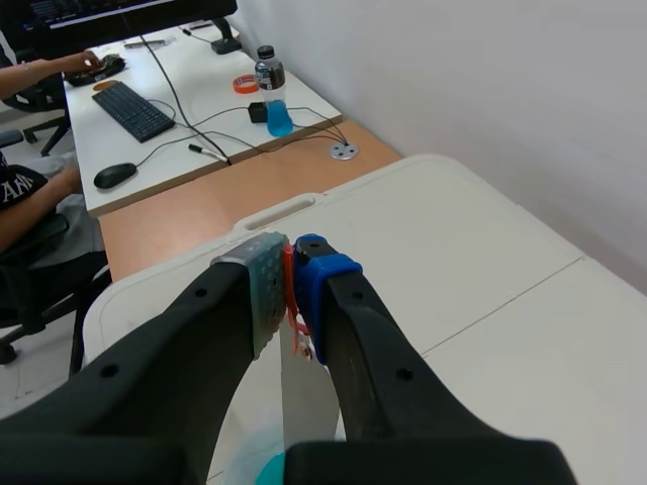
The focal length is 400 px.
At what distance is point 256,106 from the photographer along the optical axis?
42.69 inches

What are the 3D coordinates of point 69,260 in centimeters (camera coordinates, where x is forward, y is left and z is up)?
(112.8, 75.0, -5.7)

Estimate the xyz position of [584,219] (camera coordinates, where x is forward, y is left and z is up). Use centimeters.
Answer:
(59.0, -38.5, 3.1)

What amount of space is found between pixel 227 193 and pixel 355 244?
0.521 m

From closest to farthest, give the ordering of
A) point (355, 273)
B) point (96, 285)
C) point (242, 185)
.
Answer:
point (355, 273) → point (242, 185) → point (96, 285)

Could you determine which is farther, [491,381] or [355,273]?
[491,381]

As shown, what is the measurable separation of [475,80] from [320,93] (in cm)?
63.3

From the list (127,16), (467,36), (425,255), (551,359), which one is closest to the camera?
(551,359)

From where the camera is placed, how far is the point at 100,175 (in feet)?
3.158

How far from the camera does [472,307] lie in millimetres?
423

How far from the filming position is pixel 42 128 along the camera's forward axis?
96.64 inches

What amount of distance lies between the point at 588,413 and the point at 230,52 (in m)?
1.530

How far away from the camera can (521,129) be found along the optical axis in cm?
62.7

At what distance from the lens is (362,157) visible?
97.1 cm

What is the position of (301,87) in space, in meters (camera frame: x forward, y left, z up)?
(1.219, 0.086, 0.473)

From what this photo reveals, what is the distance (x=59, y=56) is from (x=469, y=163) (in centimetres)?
118.4

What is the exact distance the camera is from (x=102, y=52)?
62.31 inches

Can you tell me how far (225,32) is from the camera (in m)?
1.481

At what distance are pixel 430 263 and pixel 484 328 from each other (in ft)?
0.324

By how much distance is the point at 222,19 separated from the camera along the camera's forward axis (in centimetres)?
145.5

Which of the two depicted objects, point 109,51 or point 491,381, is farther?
point 109,51

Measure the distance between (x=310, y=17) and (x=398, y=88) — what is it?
0.395m

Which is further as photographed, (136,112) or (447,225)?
(136,112)
